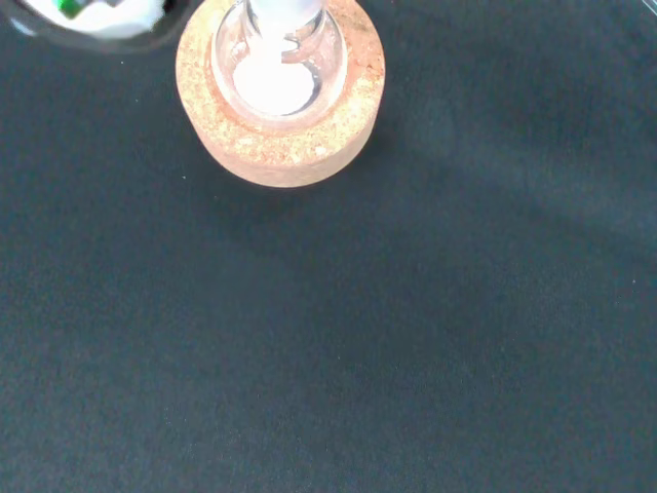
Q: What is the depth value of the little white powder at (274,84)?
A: 22.6 centimeters
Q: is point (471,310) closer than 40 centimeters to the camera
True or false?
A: true
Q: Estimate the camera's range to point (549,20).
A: 27.8 centimeters
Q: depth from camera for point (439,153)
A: 26.4 centimeters
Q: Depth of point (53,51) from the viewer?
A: 26.3 centimeters
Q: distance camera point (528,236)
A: 25.9 centimeters
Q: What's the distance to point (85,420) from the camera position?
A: 23.6 centimeters
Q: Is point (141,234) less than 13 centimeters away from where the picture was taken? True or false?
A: false
